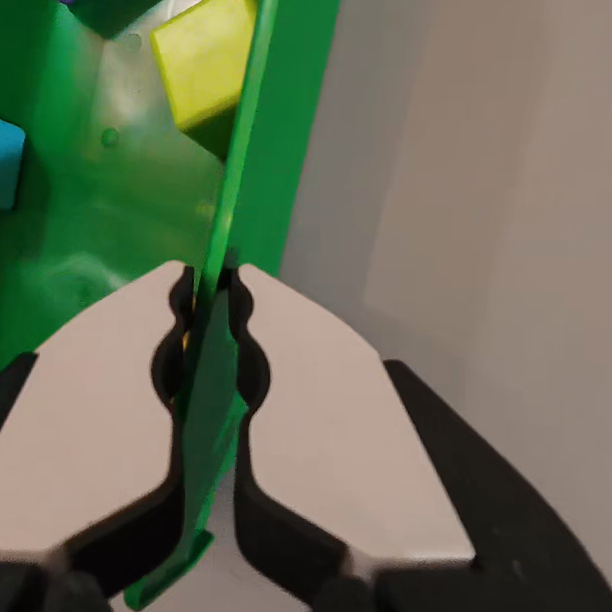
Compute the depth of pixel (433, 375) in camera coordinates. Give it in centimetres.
It's about 21cm away.

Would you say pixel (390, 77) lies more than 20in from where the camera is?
No.

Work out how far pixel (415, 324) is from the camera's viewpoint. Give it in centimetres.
It's about 22cm away.

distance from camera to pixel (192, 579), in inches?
I'd estimate 9in.

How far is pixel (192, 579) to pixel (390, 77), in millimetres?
Close to 228mm.

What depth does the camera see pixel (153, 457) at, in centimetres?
I'd say 7cm.

